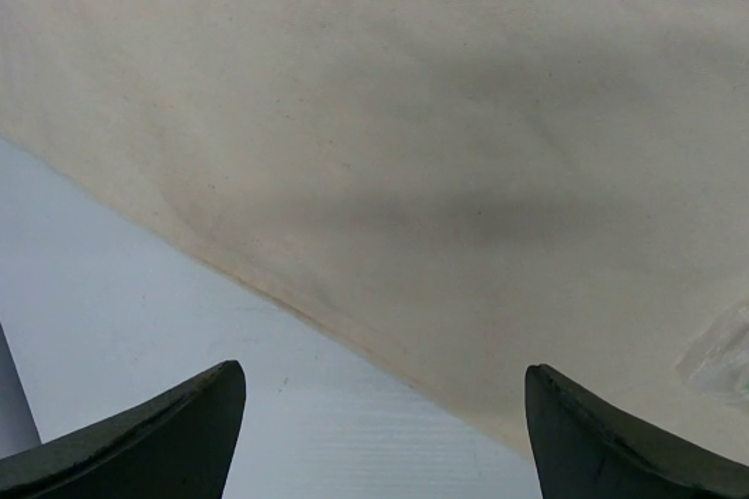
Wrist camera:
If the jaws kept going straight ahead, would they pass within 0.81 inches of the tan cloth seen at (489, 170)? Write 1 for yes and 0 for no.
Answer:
0
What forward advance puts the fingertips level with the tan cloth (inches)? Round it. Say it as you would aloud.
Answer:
Four inches
